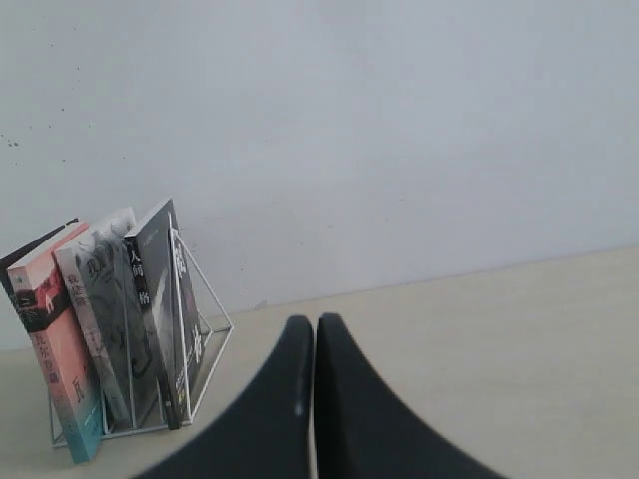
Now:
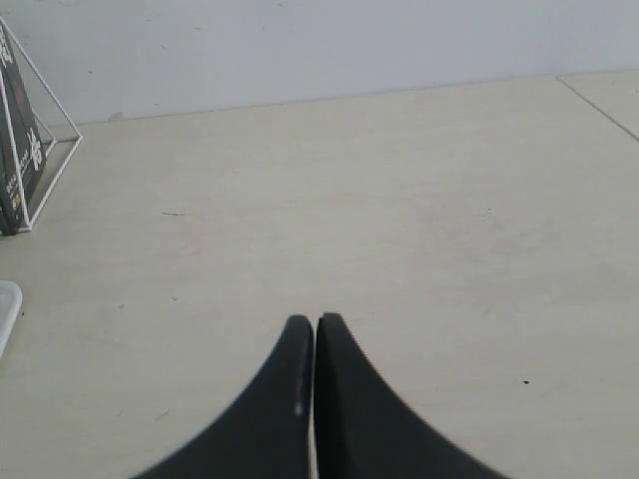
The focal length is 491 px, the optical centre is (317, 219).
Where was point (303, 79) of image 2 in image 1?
[427, 259]
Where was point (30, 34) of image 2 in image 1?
[197, 244]
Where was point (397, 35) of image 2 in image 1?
[516, 213]
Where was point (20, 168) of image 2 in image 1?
[186, 363]
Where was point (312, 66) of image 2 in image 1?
[434, 247]
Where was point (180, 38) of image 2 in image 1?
[315, 235]
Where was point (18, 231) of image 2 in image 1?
[181, 424]
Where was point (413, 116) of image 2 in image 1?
[547, 289]
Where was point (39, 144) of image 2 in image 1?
[200, 337]
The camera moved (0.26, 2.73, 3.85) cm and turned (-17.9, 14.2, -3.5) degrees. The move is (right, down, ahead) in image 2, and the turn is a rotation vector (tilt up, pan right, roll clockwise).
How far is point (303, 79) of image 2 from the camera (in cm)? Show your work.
Same point in image 1: (427, 259)
Lens distortion: small
Without the rotation = (427, 259) rotated by (17.9, -14.2, 3.5) degrees = (306, 107)
Parallax in y = 107 − 79 = 28 px
Pixels from centre = 107 − 219 = -112 px
Depth = (focal length × move down − pixels from centre × move ahead) ÷ parallax = (491 × 2.73 − (-112) × 3.85) ÷ 28 = (1340.43 − (-431.2)) ÷ 28 = 1771.63 ÷ 28 = 63.3 cm
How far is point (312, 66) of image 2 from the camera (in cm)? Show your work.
Same point in image 1: (434, 247)
Lens distortion: small
Without the rotation = (434, 247) rotated by (17.9, -14.2, 3.5) degrees = (314, 95)
Parallax in y = 95 − 66 = 29 px
Pixels from centre = 95 − 219 = -124 px
Depth = (focal length × move down − pixels from centre × move ahead) ÷ parallax = (491 × 2.73 − (-124) × 3.85) ÷ 29 = (1340.43 − (-477.4)) ÷ 29 = 1817.83 ÷ 29 = 62.7 cm
